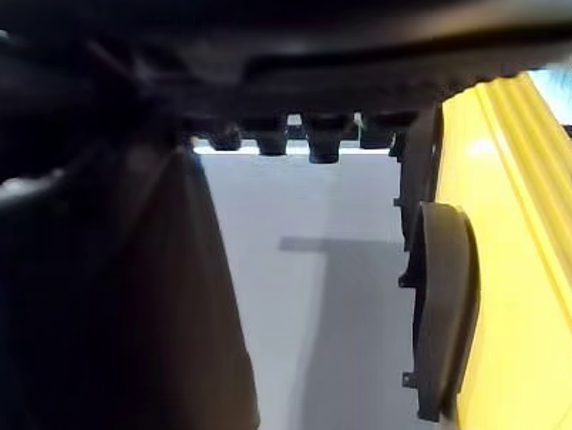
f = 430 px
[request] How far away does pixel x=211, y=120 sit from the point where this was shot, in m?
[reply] 0.074 metres.
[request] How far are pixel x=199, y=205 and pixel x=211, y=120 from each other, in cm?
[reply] 2.0 centimetres.
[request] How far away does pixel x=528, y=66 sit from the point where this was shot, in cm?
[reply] 5.1 centimetres.
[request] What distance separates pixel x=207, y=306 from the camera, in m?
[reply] 0.062 metres.
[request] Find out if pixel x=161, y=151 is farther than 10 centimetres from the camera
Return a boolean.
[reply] False
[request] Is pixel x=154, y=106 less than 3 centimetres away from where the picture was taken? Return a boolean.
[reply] False
